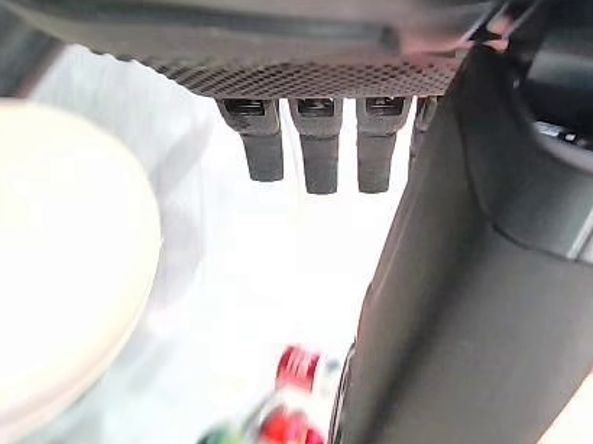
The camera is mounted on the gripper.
Which of these is closer to the viewer: the spot at (136, 255) or the spot at (436, 297)?
[A] the spot at (436, 297)
[B] the spot at (136, 255)
[A]
Find the depth of the spot at (417, 194).
[A] 134 millimetres
[B] 62 millimetres
[C] 290 millimetres
[D] 29 millimetres
[B]
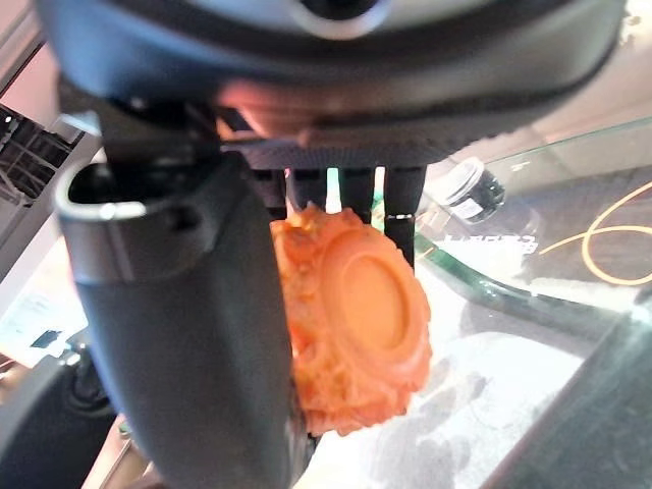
Find the depth of the spot at (293, 225).
[A] 104 millimetres
[B] 63 millimetres
[A]
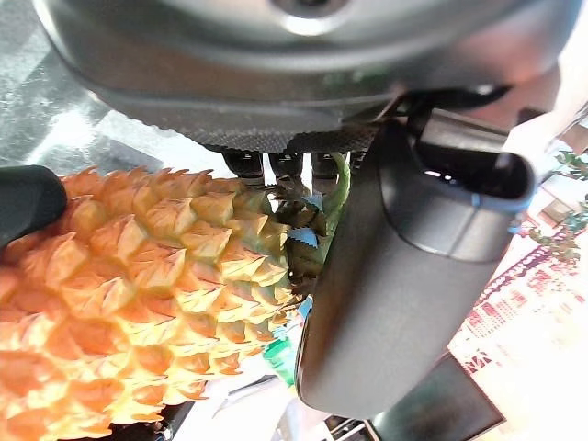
Find the depth of the spot at (51, 108).
[A] 237 millimetres
[B] 50 millimetres
[C] 109 millimetres
[D] 517 millimetres
[A]
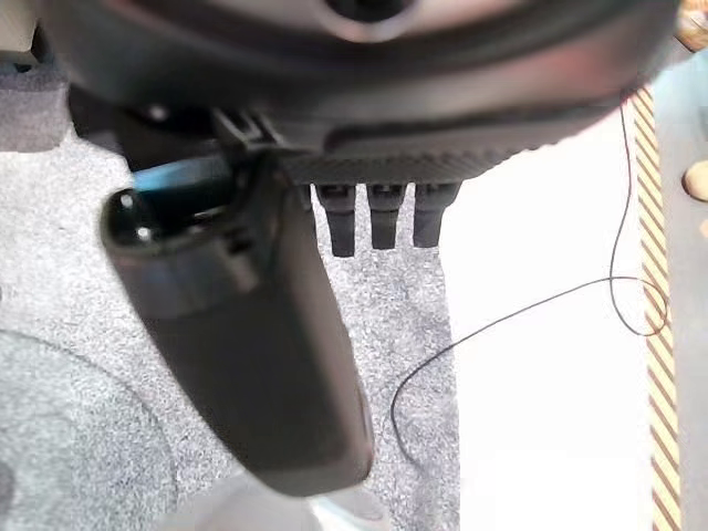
Find the depth of the spot at (449, 320).
[A] 282 millimetres
[B] 598 millimetres
[C] 133 millimetres
[B]
